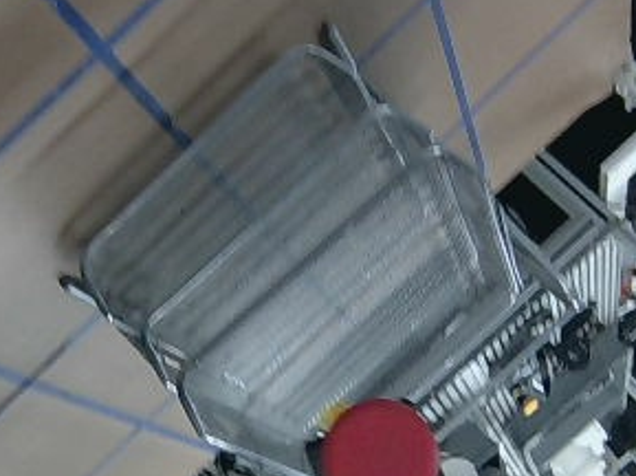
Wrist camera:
Input: the spot at (20, 98) vs the spot at (615, 230), which is further away
Output: The spot at (615, 230).
Input: If I'm looking through this camera, how far away is the spot at (445, 111)? Roughly is fine.
Output: 1046 millimeters.
Input: How far would I have to move to get from the spot at (628, 23) to the spot at (557, 69) in a straight line? Roughly is fine.
Output: 119 millimeters.
Input: What distance is the spot at (507, 117) from the camera at? Roughly is fine.
Output: 1168 millimeters.
Input: Now find how far the spot at (445, 111) is from the spot at (20, 98). Roughly is fine.
Output: 514 millimeters.
